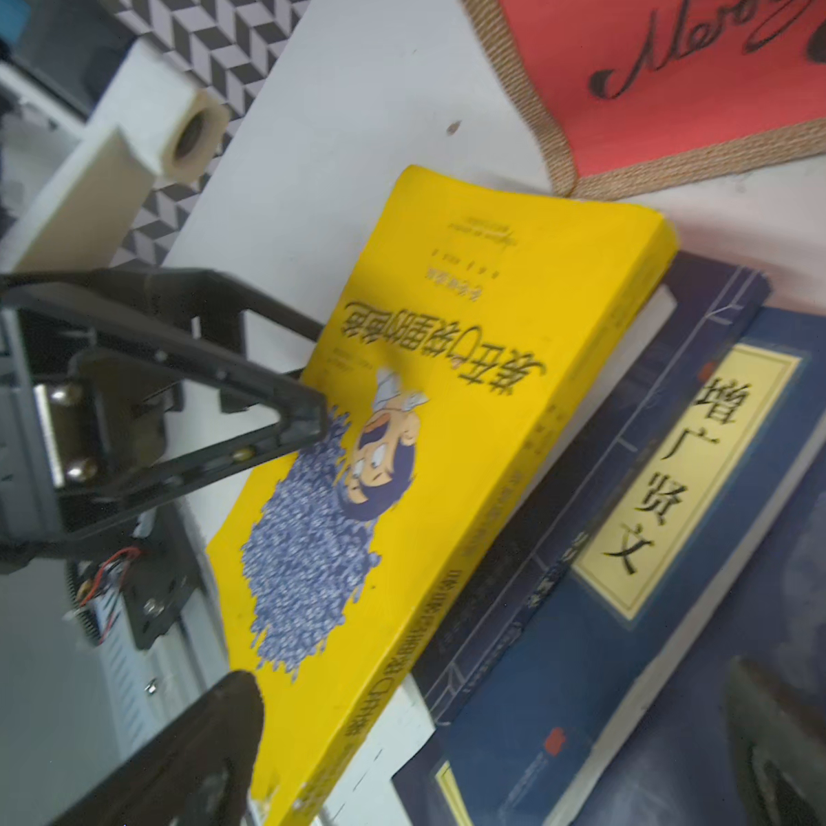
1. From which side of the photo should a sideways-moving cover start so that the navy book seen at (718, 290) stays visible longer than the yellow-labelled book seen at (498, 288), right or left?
Left.
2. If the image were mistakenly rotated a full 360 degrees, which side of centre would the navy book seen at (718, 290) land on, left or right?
Right.
